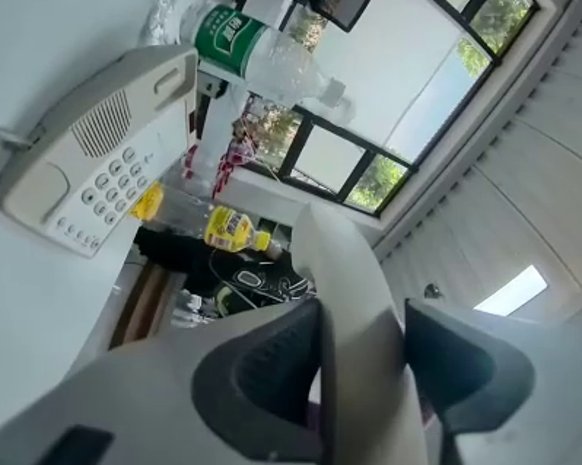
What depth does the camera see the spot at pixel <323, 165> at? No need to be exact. About 2.7 meters
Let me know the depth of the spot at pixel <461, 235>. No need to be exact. About 1.9 meters
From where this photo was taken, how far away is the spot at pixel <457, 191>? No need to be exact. About 2.1 meters
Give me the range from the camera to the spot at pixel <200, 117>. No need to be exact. About 2.0 meters
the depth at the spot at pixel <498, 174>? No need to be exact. About 1.5 meters
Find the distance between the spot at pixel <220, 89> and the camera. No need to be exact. About 1.7 meters
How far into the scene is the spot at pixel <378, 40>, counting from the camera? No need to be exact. About 1.5 meters
